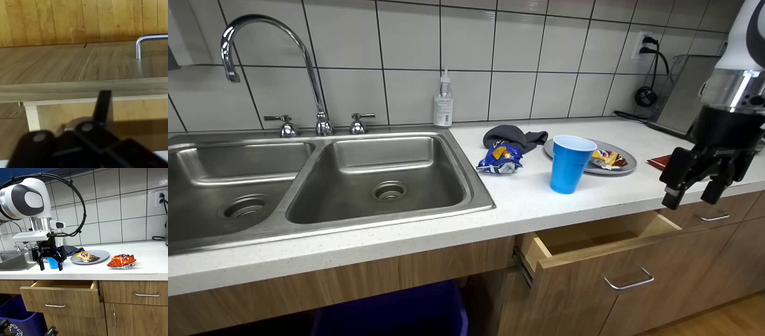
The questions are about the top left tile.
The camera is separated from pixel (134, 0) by 0.988 m.
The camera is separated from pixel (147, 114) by 0.400 m.
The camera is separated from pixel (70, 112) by 0.409 m.
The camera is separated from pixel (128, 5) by 0.997 m.
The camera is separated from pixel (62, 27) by 1.066 m.
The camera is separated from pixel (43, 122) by 0.354 m.
